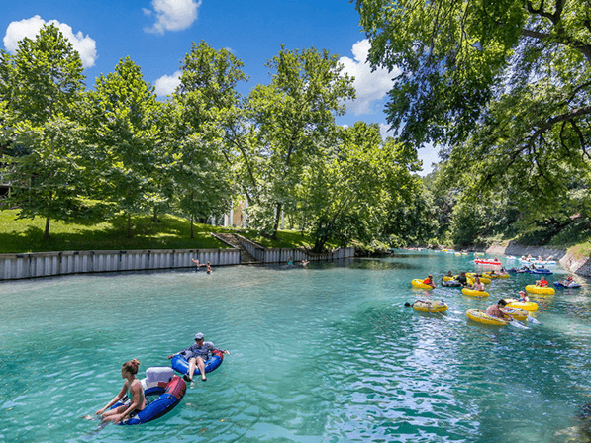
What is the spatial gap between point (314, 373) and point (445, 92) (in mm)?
10241

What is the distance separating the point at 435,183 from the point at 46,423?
72.7ft

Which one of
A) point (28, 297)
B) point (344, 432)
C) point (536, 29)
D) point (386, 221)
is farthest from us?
point (386, 221)

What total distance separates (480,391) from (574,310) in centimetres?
1485

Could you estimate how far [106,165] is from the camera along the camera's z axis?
106 feet

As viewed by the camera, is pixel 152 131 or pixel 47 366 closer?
pixel 47 366

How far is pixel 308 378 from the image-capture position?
10.0 metres

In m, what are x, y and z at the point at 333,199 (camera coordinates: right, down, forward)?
(5.25, -3.12, 46.41)

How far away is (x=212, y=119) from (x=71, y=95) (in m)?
15.2

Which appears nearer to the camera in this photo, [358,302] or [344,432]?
[344,432]

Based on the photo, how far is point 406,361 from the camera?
453 inches

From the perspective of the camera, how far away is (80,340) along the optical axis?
12673mm

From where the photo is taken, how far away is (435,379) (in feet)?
33.1

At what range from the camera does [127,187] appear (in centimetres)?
3219

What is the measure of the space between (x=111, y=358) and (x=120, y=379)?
67.1 inches

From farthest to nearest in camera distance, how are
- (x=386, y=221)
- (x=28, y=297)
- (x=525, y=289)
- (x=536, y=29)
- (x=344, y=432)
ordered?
(x=386, y=221)
(x=525, y=289)
(x=28, y=297)
(x=536, y=29)
(x=344, y=432)

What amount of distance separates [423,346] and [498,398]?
4182mm

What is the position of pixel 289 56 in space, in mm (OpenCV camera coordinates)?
(-763, -21160, 42620)

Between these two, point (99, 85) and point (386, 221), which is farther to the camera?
point (386, 221)

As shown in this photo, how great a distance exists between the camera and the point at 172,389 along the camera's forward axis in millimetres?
8407

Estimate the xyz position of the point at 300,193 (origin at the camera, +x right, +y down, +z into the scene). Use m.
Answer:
(0.67, -3.81, 44.78)

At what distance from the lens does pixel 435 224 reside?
76189 mm

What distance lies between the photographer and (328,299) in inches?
854
